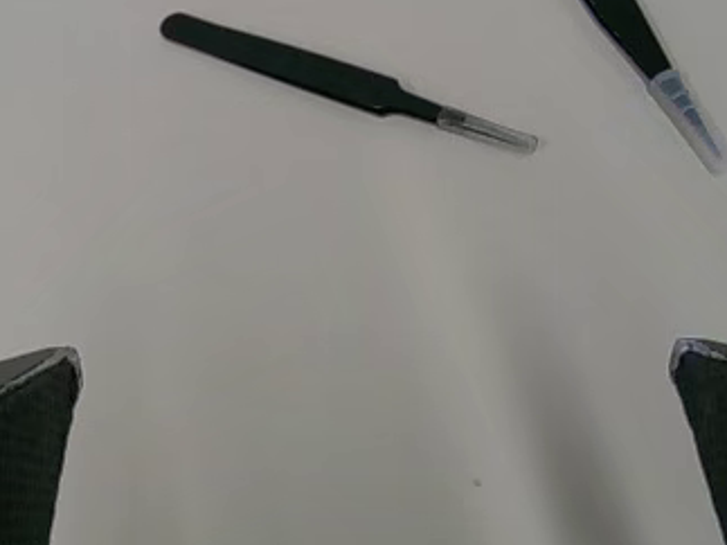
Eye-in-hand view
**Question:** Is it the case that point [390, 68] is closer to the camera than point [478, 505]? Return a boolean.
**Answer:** False

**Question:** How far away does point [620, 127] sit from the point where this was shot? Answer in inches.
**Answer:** 7.5

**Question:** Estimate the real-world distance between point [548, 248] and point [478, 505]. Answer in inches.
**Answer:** 2.1

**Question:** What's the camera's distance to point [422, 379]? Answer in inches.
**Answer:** 6.8

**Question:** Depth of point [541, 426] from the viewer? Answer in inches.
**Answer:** 6.4

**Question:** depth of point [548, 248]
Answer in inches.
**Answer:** 7.1

